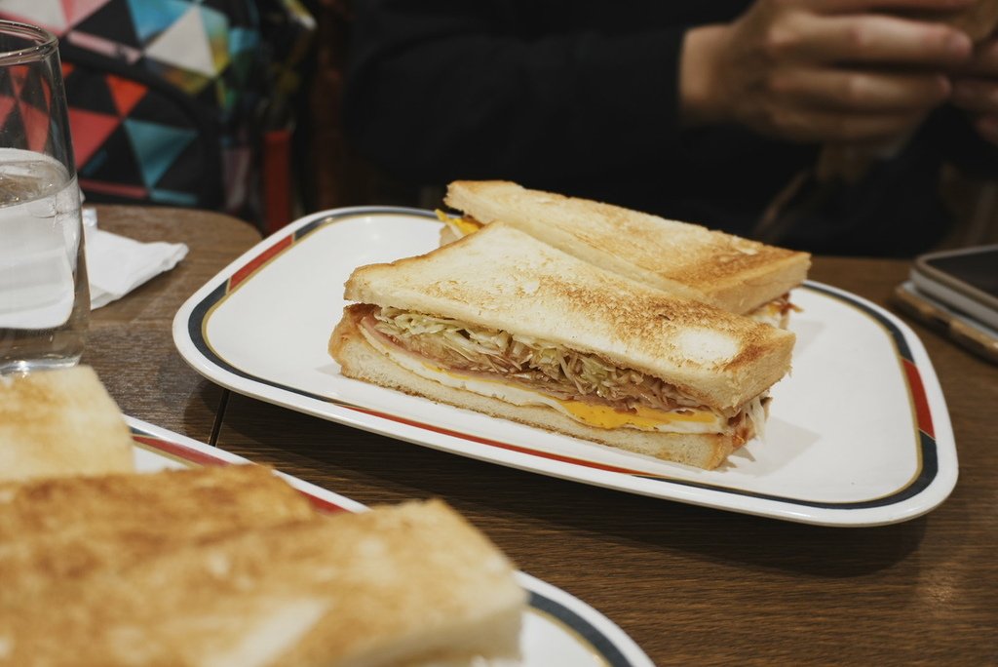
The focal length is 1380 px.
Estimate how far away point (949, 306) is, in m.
0.51
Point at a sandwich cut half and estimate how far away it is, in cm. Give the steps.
Location: (561, 347)
Edges: (345, 295), (764, 391)
Apparent span = sqrt((764 - 345)**2 + (391 - 295)**2) = 430 px
Actual span ~ 12.9 cm
Distance = focal length * actual span / apparent span = 1380 * 12.9 / 430 = 41.4 cm
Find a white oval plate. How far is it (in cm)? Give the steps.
Location: (802, 458)
Edges: (179, 315), (952, 458)
Apparent span = sqrt((952 - 179)**2 + (458 - 315)**2) = 786 px
Actual span ~ 23.7 cm
Distance = focal length * actual span / apparent span = 1380 * 23.7 / 786 = 41.6 cm
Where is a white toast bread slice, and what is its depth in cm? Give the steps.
Location: (585, 315)
Edges: (362, 266), (788, 367)
Apparent span = sqrt((788 - 362)**2 + (367 - 266)**2) = 438 px
Actual span ~ 13.3 cm
Distance = focal length * actual span / apparent span = 1380 * 13.3 / 438 = 41.9 cm
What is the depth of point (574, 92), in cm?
62.1
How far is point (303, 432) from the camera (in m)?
0.40
